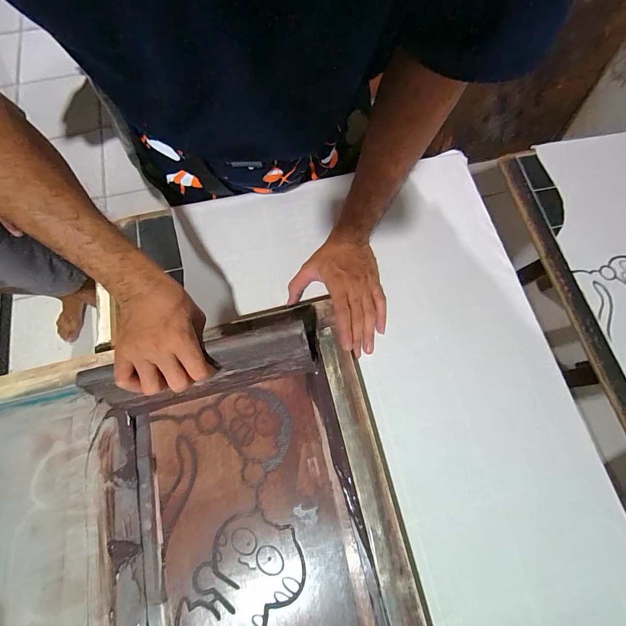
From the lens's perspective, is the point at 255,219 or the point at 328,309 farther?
the point at 255,219

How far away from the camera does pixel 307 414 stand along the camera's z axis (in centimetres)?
42.3

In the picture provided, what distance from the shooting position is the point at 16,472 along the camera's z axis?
0.414 metres

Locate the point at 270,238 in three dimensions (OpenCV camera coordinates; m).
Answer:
(-0.067, -0.120, 0.511)

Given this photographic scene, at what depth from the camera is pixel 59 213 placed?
300 mm

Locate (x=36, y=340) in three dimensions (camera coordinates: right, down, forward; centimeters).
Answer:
(-105.5, 10.3, 124.2)

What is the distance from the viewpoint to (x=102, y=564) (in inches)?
14.99

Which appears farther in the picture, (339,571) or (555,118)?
(555,118)

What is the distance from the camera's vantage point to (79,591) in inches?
14.66

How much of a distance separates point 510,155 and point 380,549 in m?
0.870

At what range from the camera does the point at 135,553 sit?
0.382 metres

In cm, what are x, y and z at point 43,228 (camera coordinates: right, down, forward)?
(-25.2, -8.0, 30.3)

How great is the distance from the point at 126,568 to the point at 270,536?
0.168 m

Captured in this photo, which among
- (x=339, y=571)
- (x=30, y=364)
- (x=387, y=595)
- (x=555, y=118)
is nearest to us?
(x=387, y=595)

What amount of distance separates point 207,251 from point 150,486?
32.7 cm

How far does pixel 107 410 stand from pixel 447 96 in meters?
0.539

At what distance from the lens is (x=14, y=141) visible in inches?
10.88

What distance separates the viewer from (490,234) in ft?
1.633

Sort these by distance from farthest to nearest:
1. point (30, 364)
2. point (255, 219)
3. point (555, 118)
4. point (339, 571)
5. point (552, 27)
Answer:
point (555, 118)
point (30, 364)
point (255, 219)
point (339, 571)
point (552, 27)

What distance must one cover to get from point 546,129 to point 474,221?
4.424ft

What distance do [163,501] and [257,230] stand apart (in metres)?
0.392

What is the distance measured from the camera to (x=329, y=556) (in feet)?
1.227

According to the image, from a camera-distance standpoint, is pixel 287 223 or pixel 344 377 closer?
pixel 344 377
